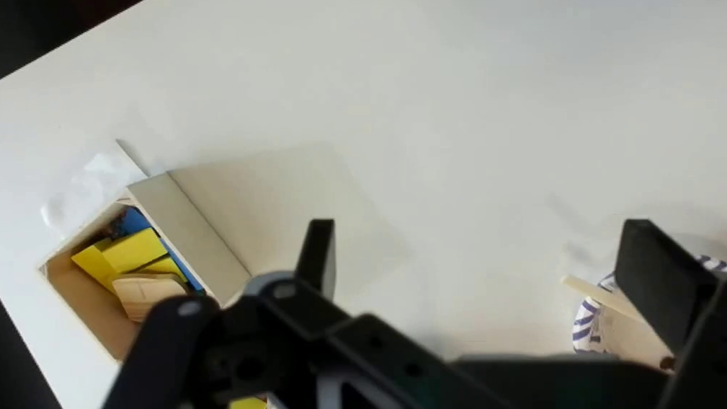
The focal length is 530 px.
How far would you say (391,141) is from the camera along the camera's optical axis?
0.460 metres

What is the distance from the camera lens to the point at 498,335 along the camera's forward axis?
48.6cm

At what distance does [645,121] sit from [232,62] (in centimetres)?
35.2

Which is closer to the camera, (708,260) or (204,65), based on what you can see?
(708,260)

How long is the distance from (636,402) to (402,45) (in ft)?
1.276

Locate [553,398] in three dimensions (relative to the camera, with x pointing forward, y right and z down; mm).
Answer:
(87, 31, 32)

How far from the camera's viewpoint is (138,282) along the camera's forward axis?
506 mm

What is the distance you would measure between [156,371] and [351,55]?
389 mm

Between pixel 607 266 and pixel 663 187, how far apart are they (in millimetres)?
80

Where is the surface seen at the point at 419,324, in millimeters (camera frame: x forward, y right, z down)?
(499, 53, 113)

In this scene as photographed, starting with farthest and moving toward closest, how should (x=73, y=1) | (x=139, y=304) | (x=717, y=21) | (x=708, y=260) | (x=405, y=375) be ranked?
(x=73, y=1), (x=139, y=304), (x=708, y=260), (x=717, y=21), (x=405, y=375)

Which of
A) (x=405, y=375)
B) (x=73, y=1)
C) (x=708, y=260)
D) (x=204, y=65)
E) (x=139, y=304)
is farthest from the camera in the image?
(x=73, y=1)

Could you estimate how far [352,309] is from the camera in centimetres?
51.0

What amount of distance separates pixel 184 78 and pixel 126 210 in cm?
13.5

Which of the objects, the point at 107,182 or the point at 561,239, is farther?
the point at 107,182

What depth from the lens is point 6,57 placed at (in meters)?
0.767

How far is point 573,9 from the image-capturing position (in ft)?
1.324

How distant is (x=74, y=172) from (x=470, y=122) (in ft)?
1.286

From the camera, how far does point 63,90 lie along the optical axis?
515 millimetres

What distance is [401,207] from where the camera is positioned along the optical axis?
47.3 centimetres

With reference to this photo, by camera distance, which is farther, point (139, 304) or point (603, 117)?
point (139, 304)

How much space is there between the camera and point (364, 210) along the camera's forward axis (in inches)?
18.95

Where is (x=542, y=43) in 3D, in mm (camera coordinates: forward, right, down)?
(415, 143, -128)
